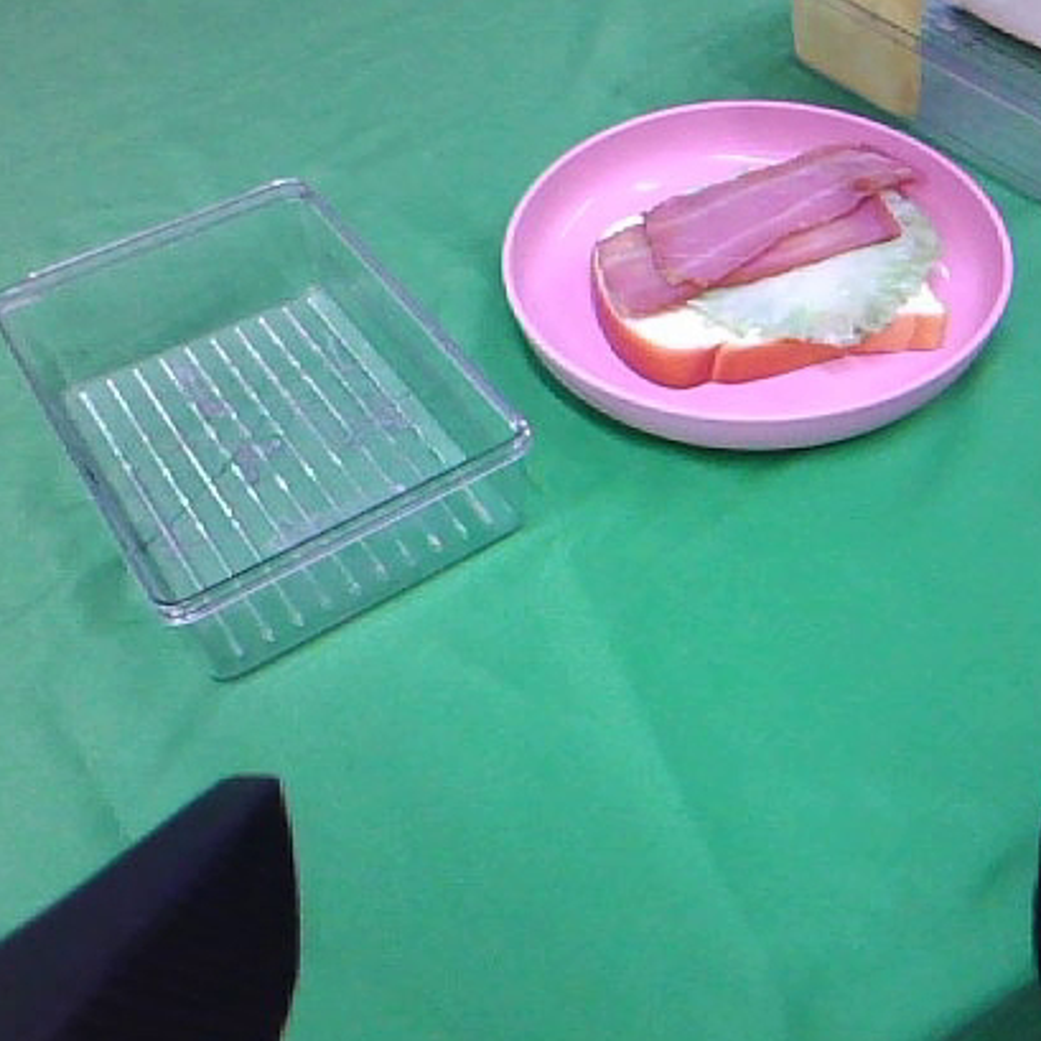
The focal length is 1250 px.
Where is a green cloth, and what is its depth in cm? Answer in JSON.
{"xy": [663, 797], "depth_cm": 39.5}
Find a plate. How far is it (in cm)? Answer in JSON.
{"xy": [652, 156], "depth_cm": 58.3}
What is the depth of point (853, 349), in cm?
50.2
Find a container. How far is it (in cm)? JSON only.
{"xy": [286, 444], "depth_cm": 49.7}
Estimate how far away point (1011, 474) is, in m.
0.480
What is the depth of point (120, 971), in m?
0.085
